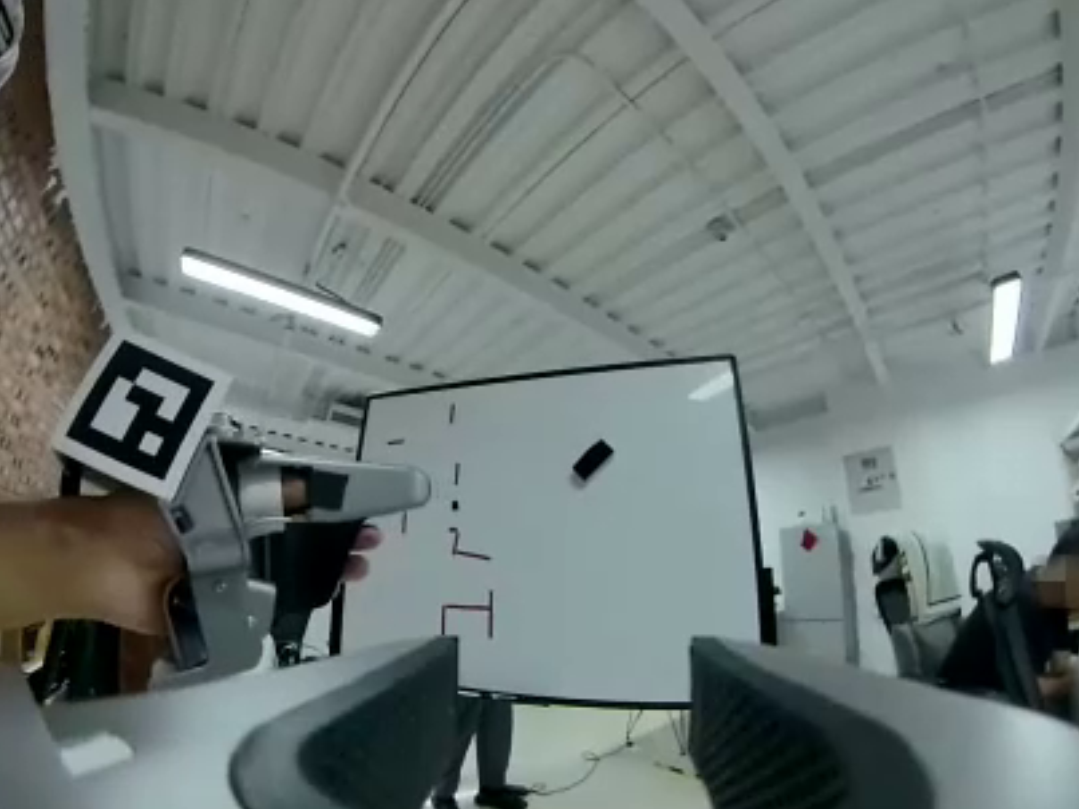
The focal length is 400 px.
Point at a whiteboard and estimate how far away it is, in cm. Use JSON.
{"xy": [574, 593], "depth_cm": 97.0}
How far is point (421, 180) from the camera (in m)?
1.739
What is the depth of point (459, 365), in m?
3.570
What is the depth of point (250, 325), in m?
2.673
